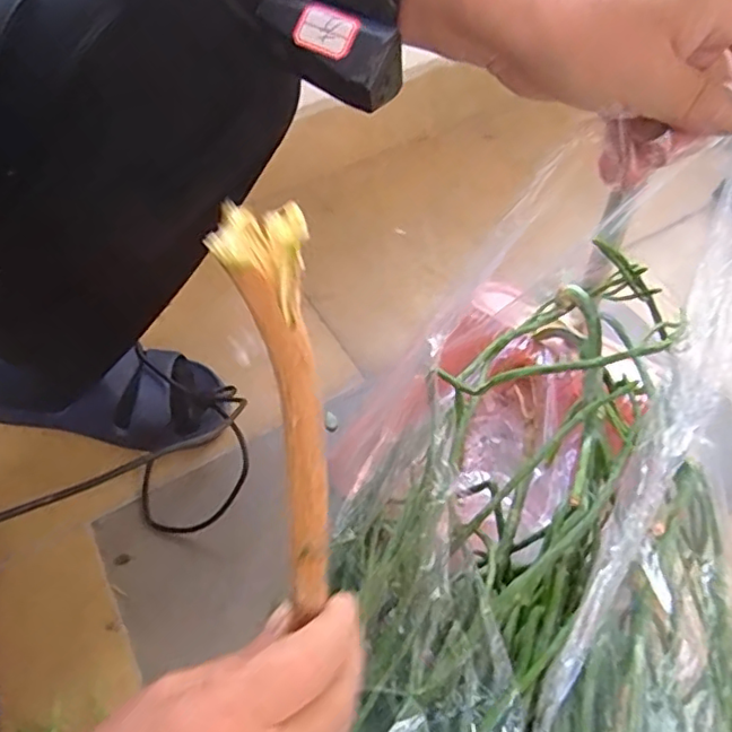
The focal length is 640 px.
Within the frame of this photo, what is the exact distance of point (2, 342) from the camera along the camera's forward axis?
58.8cm

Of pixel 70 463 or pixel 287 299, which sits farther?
pixel 70 463

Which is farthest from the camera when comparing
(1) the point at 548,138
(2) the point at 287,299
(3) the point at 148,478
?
(1) the point at 548,138

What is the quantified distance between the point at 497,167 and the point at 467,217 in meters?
0.090

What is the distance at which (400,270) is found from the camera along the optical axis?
792mm

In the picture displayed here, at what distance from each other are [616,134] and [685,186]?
59.8 centimetres

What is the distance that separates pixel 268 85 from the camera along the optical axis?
1.111 ft

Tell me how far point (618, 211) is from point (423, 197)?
1.685 ft

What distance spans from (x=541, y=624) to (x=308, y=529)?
0.241 meters

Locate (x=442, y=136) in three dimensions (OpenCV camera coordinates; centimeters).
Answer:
(10.8, -32.7, 90.8)

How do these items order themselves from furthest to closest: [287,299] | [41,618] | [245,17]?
[41,618] → [245,17] → [287,299]

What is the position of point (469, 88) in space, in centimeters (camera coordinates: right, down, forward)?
(14.9, -39.9, 92.1)

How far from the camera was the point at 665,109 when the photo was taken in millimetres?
279

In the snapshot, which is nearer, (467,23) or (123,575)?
(467,23)

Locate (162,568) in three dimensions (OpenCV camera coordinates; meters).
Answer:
(-0.183, 0.182, 0.573)

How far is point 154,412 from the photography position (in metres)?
0.611

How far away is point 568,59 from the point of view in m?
0.264

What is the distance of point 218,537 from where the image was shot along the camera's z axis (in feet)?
1.930

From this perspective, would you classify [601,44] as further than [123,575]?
No

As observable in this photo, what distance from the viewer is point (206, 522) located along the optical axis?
1.952 ft

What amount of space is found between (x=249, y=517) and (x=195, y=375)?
0.163 meters

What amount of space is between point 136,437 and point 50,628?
6.96 inches

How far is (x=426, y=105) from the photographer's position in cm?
93.1
